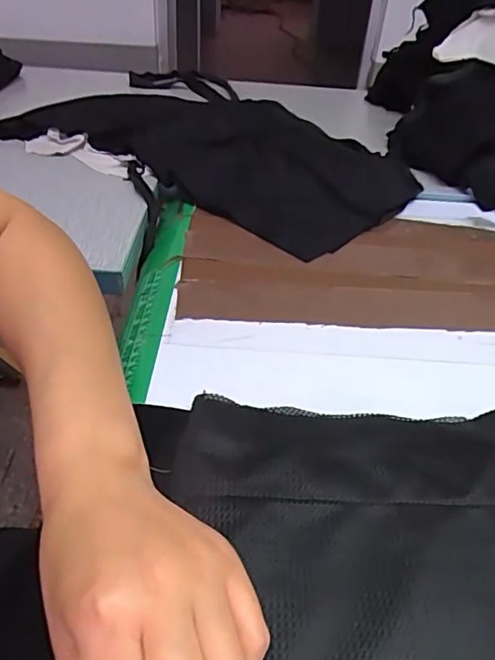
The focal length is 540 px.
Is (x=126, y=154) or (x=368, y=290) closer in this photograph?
(x=368, y=290)

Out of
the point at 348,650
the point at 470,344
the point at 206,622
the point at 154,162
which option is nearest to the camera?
the point at 206,622

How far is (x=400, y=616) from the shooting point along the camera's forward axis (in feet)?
0.85

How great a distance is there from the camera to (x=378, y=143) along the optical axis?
71.1 centimetres

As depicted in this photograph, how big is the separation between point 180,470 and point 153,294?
18.6cm

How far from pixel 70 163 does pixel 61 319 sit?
0.34m

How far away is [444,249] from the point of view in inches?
20.57

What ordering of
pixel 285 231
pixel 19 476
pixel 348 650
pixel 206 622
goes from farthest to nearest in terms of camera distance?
pixel 19 476 > pixel 285 231 > pixel 348 650 > pixel 206 622

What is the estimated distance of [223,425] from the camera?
0.33m

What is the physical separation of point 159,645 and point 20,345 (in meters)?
0.18

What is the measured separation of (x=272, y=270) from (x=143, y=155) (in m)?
0.22

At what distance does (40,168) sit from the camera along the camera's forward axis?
1.978 ft

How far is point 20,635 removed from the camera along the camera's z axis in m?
0.40

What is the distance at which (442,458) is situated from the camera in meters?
0.32

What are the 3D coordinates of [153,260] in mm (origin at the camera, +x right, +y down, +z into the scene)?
(-88, -65, 497)

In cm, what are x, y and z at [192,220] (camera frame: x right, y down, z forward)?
(-5.4, -10.9, 53.0)

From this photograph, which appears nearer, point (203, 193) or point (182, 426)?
point (182, 426)

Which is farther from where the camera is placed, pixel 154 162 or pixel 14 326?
pixel 154 162

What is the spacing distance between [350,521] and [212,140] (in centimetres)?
48.7

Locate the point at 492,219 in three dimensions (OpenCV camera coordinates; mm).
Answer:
(259, -117, 567)

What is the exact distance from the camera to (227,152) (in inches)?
24.22

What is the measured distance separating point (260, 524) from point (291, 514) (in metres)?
0.02

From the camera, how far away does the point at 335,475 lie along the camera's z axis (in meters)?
0.31
